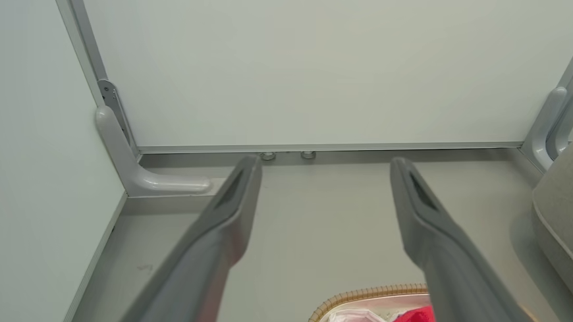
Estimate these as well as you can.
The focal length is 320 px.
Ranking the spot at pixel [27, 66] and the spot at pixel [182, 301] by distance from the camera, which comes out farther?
the spot at pixel [27, 66]
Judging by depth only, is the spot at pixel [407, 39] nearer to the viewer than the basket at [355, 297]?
no
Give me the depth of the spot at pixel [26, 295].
37.8 cm
